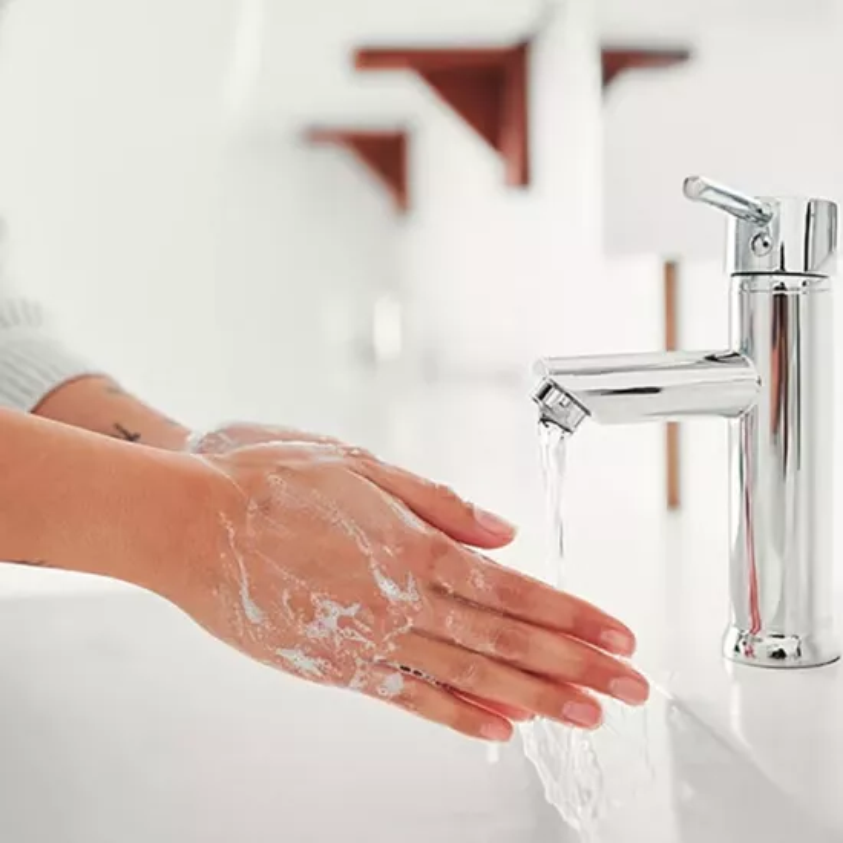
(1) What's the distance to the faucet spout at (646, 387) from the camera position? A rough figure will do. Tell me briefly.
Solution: Approximately 82 centimeters.
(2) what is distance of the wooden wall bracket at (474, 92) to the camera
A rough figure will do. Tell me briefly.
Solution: 203 centimeters or so.
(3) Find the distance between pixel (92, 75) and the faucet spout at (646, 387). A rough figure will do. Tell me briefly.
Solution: Looks like 208 centimeters.
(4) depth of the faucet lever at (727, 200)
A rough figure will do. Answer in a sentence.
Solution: It's 82 centimeters away.
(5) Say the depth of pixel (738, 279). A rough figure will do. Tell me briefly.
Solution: About 86 centimeters from the camera.
